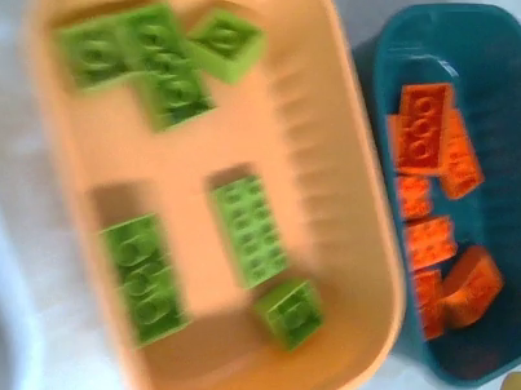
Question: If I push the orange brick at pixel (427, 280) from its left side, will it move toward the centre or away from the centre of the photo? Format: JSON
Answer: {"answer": "away from the centre"}

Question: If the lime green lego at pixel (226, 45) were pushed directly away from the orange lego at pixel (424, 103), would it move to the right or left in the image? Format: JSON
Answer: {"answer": "left"}

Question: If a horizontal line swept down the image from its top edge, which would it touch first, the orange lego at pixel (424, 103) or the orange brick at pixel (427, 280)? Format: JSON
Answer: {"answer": "the orange lego"}

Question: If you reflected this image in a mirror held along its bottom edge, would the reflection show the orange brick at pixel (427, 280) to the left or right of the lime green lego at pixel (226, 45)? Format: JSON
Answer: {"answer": "right"}

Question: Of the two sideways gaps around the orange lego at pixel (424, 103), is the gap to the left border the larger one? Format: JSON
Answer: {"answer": "yes"}

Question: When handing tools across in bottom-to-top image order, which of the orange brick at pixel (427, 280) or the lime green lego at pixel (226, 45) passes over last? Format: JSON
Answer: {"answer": "the lime green lego"}

